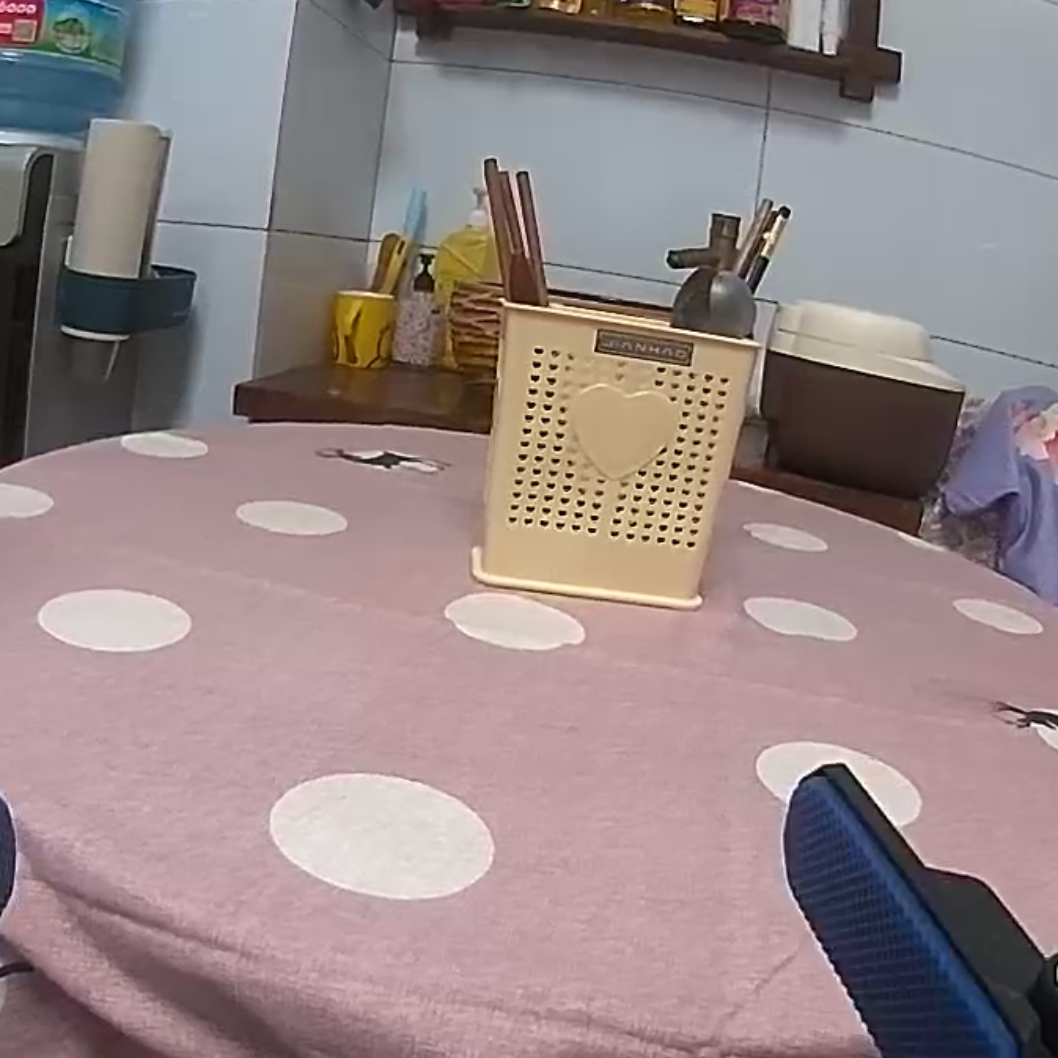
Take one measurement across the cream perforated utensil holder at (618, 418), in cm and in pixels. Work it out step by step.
Real size ~ 13.4 cm
Edges: (493, 440), (729, 471)
Apparent size = sqrt((729 - 493)**2 + (471 - 440)**2) = 238 px
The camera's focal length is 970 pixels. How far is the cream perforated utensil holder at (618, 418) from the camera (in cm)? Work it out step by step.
Distance from the camera = focal length * real size / apparent size = 970 * 13.4 / 238 = 54.6 cm
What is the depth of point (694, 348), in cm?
49.3
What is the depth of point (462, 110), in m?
1.43
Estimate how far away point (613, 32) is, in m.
1.29
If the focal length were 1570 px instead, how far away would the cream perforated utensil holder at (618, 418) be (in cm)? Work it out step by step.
Distance from the camera = focal length * real size / apparent size = 1570 * 13.4 / 238 = 88.4 cm
